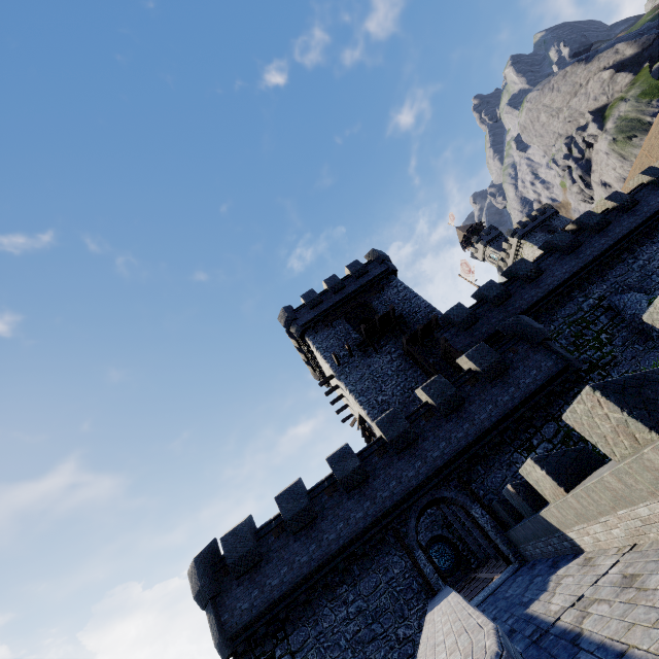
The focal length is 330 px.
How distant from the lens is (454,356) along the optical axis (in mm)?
22078

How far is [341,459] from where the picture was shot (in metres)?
16.0

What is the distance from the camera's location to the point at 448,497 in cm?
1491

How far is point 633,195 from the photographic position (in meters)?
25.3

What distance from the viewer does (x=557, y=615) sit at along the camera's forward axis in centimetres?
577

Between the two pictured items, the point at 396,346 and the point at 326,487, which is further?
the point at 396,346

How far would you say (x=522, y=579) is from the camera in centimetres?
1042

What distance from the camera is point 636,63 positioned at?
73.0 m

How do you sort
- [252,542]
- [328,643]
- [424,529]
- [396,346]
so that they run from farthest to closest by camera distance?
1. [424,529]
2. [396,346]
3. [252,542]
4. [328,643]

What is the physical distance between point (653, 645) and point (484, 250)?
85123 millimetres

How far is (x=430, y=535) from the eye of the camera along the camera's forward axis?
94.8ft

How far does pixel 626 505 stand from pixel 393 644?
11.8 m

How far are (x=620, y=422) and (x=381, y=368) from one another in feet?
65.2

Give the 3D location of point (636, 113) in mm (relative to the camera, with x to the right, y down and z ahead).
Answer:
(63664, -44682, 68250)

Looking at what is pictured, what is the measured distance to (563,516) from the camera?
25.1ft

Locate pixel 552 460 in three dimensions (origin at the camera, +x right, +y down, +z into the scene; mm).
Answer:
(5362, 3158, 7926)

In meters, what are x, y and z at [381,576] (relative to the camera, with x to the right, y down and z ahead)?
(2.18, 10.33, 13.80)

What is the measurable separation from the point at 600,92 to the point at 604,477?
109708mm

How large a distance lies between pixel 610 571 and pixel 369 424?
63.3 ft

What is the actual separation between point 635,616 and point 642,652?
30.8 inches

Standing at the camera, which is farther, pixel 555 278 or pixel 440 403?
pixel 555 278

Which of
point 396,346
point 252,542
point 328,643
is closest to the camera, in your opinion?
point 328,643

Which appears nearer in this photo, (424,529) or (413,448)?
(413,448)
